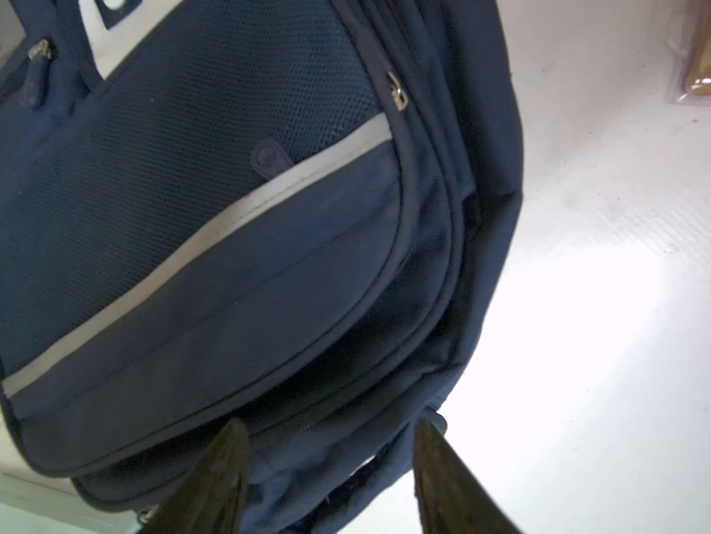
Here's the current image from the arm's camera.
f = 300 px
(1) What is the Euclidean distance between pixel 305,100 and pixel 358,146, in centimeters? Tell me briefly.
Solution: Around 2.5 cm.
(2) Need depth of pixel 207,498 from the camera. Answer in centimeters. Tell me briefly.
Solution: I'd estimate 6.4 cm.
(3) Pixel 358,146 and pixel 483,449: how much farther off is the second one, in centimeters? Tell me briefly.
Solution: By about 10.9 cm.
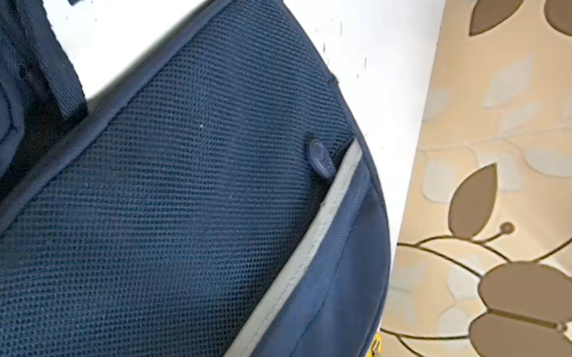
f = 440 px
(4) What is the Euclidean distance between pixel 514,237 and pixel 309,296, in centimeters? Tell me briefly.
Solution: Around 59.2 cm.
(5) Need depth of pixel 272,321 from the camera. Answer in centimeters. Tell me briefly.
Solution: I'd estimate 20.7 cm.
(6) Pixel 160,191 and pixel 514,237: how much farther off is the second one, in centimeters? Tell me briefly.
Solution: By about 57.5 cm.
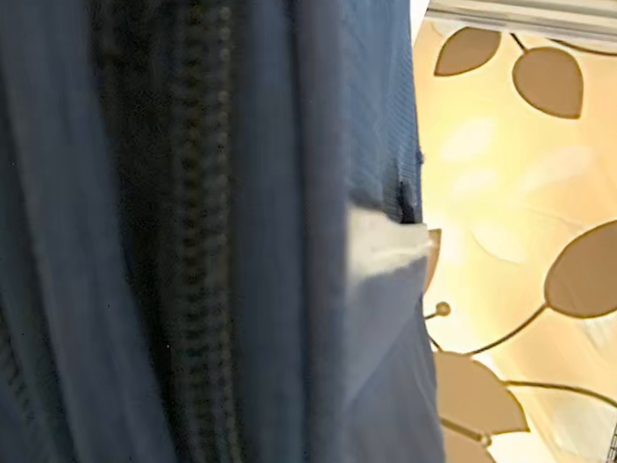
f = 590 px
(7) What is the Euclidean distance between pixel 533,277 and pixel 461,164, in centimeters? Tell me briefly.
Solution: Around 15.0 cm.
(8) Need depth of pixel 579,296 from the camera. Answer in centimeters. Tell me briefly.
Solution: I'd estimate 71.4 cm.
